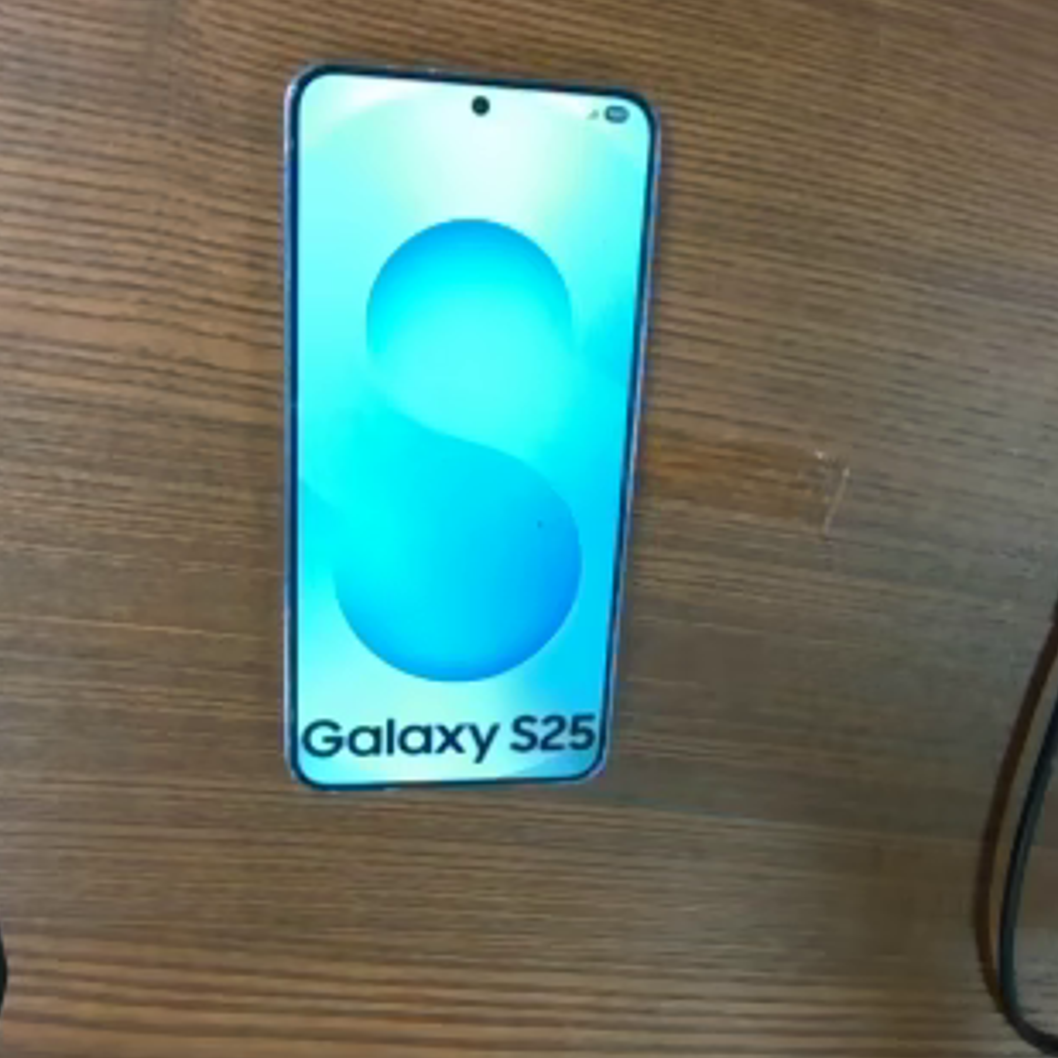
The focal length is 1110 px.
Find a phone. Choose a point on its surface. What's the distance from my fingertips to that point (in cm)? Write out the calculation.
Where the fingertips would meet: pixel (541, 926), depth: about 9.5 cm
Phone: pixel (470, 183), depth: about 20.7 cm
Ahead = object depth - fingertip depth = 20.7 - 9.5 = 11.2 cm
Right of the fingertips: about -1.4 cm
Down from the fingertips: about -9.9 cm
Total distance = sqrt(ahead^2 + right^2 + down^2) = sqrt(11.2^2 + (-1.4)^2 + (-9.9)^2) = 15.0 cm
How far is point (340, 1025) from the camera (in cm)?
26.4
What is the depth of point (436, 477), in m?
0.222
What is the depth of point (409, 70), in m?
0.200
